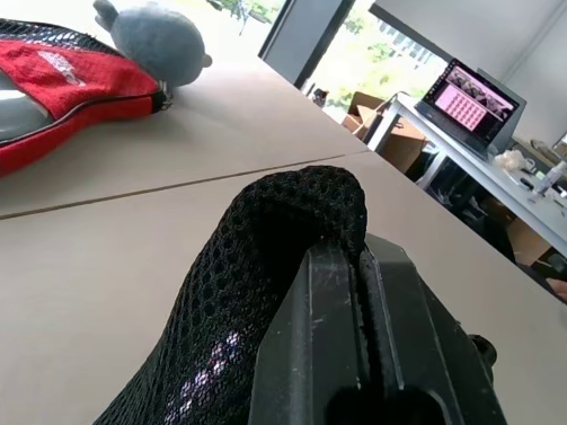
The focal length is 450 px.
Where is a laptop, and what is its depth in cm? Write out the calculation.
Location: (464, 104)
Edge pixels: (435, 83), (501, 129)
Size in the image = sqrt((501 - 435)^2 + (129 - 83)^2) = 80 px
Physical size: about 20.0 cm
Distance from the camera = focal length * physical size / size in the image = 450 * 20.0 / 80 = 112.5 cm
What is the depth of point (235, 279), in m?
0.100
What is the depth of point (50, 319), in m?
0.176
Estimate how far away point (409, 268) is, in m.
0.077
